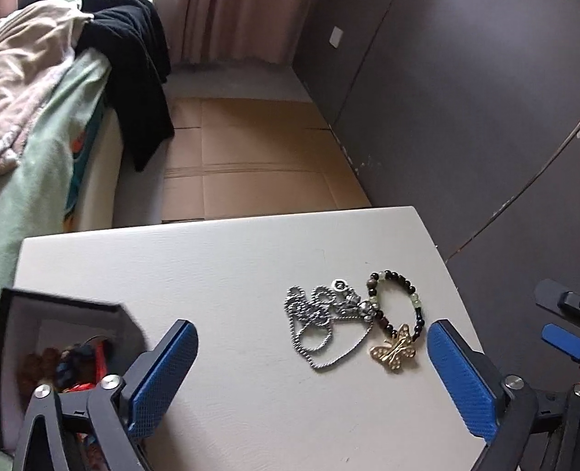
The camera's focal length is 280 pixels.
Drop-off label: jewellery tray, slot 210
Query: Find the depth of the white desk at (227, 261).
Result: 231 millimeters
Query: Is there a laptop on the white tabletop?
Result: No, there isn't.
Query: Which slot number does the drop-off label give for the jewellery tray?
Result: The label gives slot 210.
Query: Guess how far the cardboard-covered floor at (244, 160) is from the lens.
Result: 943 millimeters
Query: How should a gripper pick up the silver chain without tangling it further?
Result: Pinch it gently and lift it slowly so that the loops can hang free.
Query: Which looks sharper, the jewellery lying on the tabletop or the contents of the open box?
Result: The jewellery on the tabletop
